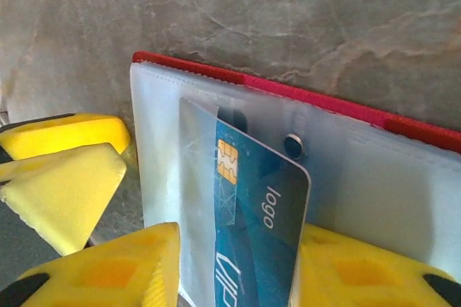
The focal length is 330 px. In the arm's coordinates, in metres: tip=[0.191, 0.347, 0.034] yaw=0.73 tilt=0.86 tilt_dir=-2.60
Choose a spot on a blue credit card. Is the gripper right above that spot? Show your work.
Blue credit card: at (255, 244)
Going straight down, the gripper lands at: (237, 237)
Error right in the picture ~ 0.007 m
Error up in the picture ~ 0.002 m
Picture right, in the arm's axes = (cos(yaw), sin(yaw)) = (cos(0.73), sin(0.73)) = (0.745, 0.667)
Picture up, in the arm's axes = (-sin(yaw), cos(yaw)) = (-0.667, 0.745)
Move = error right * picture right + error up * picture up = 0.007 * (0.745, 0.667) + 0.002 * (-0.667, 0.745) = (0.004, 0.006) m
Goal = tip + move = (0.191, 0.347) + (0.004, 0.006) = (0.195, 0.353) m
Distance to move = sqrt(0.004**2 + 0.006**2) = 0.007 m
Lined up (within 0.02 m)? 0.007 < 0.02, so yes
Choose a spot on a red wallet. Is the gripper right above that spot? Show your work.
Red wallet: at (443, 136)
Going straight down, the gripper lands at: (237, 237)
Error right in the picture ~ 0.040 m
Error up in the picture ~ 0.038 m
Picture right, in the arm's axes = (cos(yaw), sin(yaw)) = (cos(0.73), sin(0.73)) = (0.745, 0.667)
Picture up, in the arm's axes = (-sin(yaw), cos(yaw)) = (-0.667, 0.745)
Move = error right * picture right + error up * picture up = 0.040 * (0.745, 0.667) + 0.038 * (-0.667, 0.745) = (0.004, 0.055) m
Goal = tip + move = (0.191, 0.347) + (0.004, 0.055) = (0.195, 0.402) m
Distance to move = sqrt(0.004**2 + 0.055**2) = 0.055 m
Lined up (within 0.02 m)? 0.055 >= 0.02, so no
